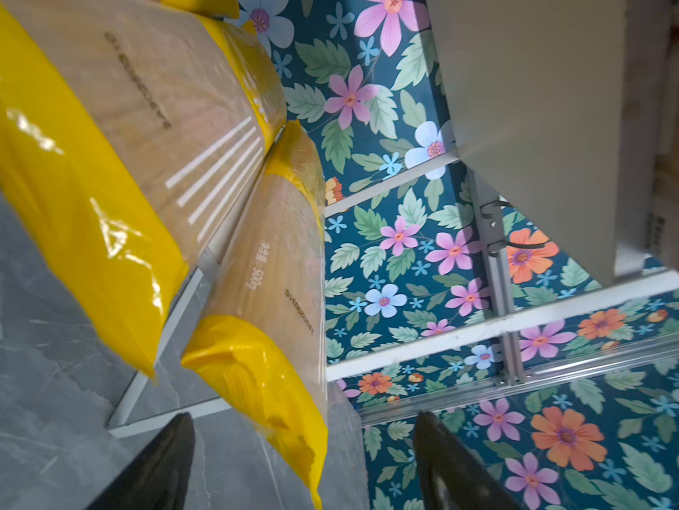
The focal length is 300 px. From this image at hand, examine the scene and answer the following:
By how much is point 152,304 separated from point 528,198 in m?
0.215

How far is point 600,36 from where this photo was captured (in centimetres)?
11.0

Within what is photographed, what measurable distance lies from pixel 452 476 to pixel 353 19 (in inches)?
17.87

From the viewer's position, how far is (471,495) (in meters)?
0.069

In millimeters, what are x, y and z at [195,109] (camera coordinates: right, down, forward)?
(-55, -51, 110)

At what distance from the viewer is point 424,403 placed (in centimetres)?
82.8

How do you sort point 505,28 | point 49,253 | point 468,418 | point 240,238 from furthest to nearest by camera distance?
point 468,418 → point 505,28 → point 240,238 → point 49,253

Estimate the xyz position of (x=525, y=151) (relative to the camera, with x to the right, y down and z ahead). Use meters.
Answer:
(0.104, -0.055, 0.185)

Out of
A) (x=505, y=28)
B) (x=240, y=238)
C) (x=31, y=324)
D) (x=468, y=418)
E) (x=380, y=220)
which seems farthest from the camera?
(x=468, y=418)

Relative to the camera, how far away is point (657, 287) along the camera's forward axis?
0.482ft

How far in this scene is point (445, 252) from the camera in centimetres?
59.4

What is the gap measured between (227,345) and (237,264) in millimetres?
39

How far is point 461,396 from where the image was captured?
80.9 centimetres

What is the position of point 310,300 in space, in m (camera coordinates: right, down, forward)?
(-0.015, 0.020, 0.144)

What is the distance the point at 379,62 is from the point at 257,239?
1.240ft

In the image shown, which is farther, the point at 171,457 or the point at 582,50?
the point at 582,50

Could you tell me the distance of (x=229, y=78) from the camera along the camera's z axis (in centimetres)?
15.9

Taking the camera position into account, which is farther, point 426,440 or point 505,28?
point 505,28

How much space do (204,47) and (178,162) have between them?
0.089 metres

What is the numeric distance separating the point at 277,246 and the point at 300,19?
37.0 centimetres

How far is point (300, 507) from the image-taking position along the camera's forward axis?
0.415 m

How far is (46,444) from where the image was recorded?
0.173 m

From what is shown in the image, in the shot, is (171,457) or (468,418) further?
(468,418)
